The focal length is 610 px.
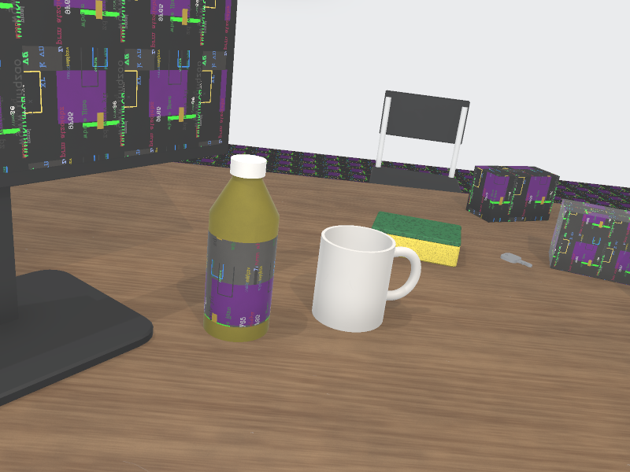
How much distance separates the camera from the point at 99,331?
1.672 feet

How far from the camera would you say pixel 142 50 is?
52.1cm

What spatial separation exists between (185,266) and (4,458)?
0.32m

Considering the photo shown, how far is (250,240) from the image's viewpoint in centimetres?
50.5

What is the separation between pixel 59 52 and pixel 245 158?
0.16 meters

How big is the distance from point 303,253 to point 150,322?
257 mm

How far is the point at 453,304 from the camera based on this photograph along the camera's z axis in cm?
66.0

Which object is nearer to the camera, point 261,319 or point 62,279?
point 261,319

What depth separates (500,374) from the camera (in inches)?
21.11

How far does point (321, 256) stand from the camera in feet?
1.89

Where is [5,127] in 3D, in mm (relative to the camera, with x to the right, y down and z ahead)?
(-229, -80, 446)

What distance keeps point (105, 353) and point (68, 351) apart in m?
0.03

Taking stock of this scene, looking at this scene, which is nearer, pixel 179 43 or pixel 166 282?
pixel 179 43

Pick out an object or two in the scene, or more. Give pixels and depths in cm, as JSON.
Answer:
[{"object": "bottle", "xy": [241, 255], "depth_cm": 50.8}, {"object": "mug", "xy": [357, 277], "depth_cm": 55.8}, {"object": "key", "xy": [514, 259], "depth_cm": 80.5}, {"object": "sponge", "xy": [423, 237], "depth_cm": 75.8}]

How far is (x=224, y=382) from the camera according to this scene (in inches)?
18.84

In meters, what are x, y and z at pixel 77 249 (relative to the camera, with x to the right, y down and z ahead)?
(-0.269, 0.016, 0.684)

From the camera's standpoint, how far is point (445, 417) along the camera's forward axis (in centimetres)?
46.9
